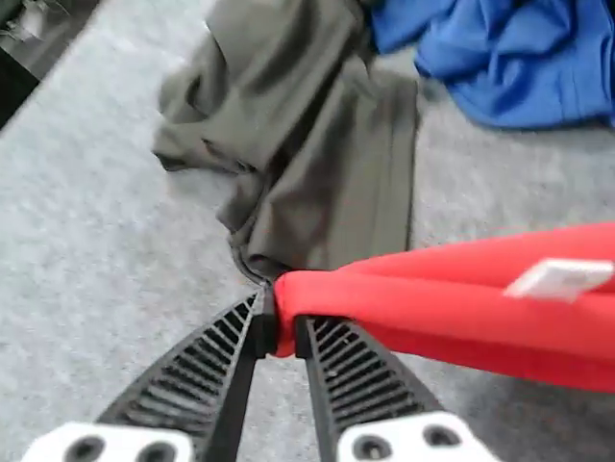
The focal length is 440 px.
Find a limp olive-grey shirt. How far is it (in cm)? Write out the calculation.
Pixel: (318, 165)
Edge pixels: (155, 141), (415, 141)
Size in the image = 415 − 155 = 260 px
Actual size ≈ 14.7 cm
Distance = focal length × actual size / size in the image = 440 × 14.7 / 260 = 24.9 cm
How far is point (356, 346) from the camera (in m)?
0.10
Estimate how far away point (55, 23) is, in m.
1.63
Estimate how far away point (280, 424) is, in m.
0.20
